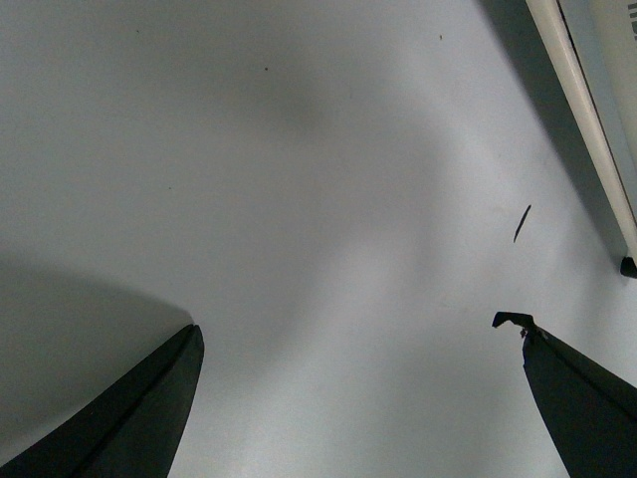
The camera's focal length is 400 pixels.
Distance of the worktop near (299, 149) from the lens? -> 4.3 inches.
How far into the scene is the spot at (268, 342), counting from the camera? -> 4.4 inches.
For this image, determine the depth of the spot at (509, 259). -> 7.5 inches.
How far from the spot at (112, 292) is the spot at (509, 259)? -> 6.7 inches.
